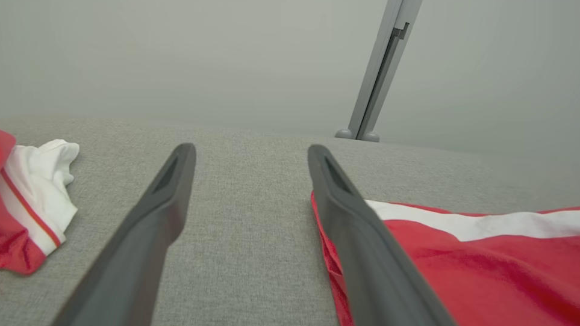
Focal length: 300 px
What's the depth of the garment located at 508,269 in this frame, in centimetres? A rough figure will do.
23 cm
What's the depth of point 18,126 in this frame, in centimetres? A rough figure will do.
33 cm
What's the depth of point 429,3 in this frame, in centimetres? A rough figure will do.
59 cm
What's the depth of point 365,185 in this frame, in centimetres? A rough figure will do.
32 cm
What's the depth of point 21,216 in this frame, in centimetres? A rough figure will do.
19 cm
